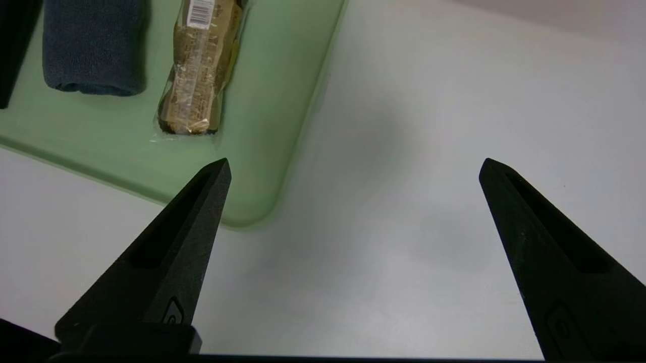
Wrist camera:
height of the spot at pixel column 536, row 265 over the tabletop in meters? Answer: 0.171 m.
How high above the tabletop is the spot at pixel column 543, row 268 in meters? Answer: 0.174 m.
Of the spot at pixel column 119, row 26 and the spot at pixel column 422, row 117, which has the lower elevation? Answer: The spot at pixel column 422, row 117.
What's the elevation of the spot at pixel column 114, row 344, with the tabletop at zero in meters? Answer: 0.208 m.
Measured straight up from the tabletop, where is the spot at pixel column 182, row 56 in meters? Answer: 0.034 m.
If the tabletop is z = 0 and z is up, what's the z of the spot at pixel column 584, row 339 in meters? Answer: 0.188 m.
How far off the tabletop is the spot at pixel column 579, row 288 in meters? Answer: 0.187 m.
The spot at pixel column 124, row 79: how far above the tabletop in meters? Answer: 0.031 m.
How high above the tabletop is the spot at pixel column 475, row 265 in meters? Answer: 0.000 m.
